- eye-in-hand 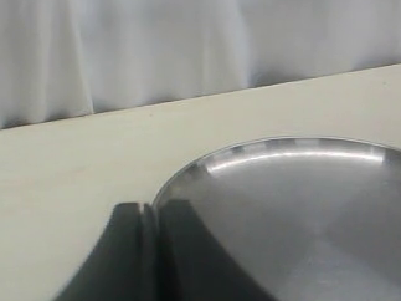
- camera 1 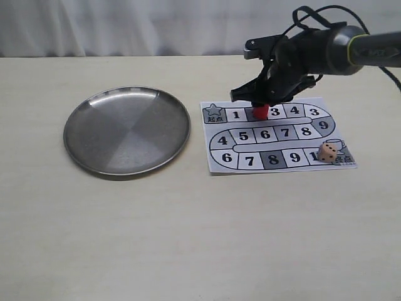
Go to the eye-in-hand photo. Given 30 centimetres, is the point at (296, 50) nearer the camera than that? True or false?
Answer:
False
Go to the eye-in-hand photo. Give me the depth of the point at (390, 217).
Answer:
47.6 centimetres
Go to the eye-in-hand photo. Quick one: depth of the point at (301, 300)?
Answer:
40.1 centimetres
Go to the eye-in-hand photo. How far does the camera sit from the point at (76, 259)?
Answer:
46.3 centimetres
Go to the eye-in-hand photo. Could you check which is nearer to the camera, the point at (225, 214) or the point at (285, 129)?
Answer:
The point at (225, 214)
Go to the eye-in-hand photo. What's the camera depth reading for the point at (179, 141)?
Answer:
62.3 centimetres
